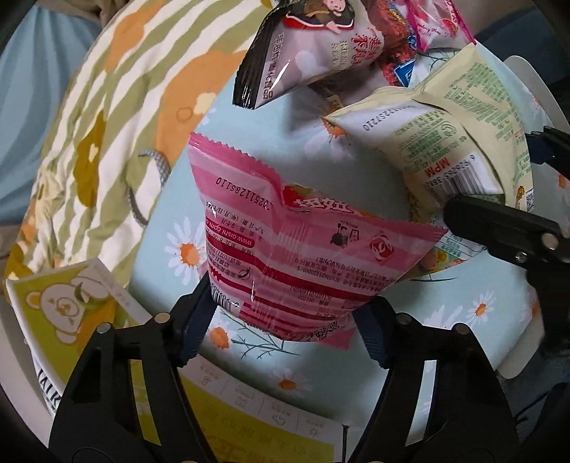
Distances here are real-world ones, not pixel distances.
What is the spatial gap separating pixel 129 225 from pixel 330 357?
457 millimetres

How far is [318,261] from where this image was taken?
0.262ft

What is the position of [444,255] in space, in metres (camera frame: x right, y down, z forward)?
(0.082, 0.019, 0.090)

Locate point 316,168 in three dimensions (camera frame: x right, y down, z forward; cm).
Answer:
(2.1, -3.3, 14.1)

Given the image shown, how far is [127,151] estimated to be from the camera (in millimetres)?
374

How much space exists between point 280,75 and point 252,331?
0.550 feet

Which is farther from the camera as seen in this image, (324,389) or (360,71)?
(324,389)

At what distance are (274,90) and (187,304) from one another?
96 mm

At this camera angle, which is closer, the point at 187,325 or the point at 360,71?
the point at 187,325

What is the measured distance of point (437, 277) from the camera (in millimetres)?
128

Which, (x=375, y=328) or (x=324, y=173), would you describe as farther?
(x=324, y=173)

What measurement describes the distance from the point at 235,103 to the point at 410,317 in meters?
0.111

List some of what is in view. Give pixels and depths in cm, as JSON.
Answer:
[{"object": "pale yellow packet", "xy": [460, 142], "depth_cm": 5.9}]

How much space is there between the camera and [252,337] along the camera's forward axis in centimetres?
15.5

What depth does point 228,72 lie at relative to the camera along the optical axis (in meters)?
0.333

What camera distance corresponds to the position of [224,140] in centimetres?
15.3

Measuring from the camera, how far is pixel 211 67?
341mm

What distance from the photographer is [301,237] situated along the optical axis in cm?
8.0
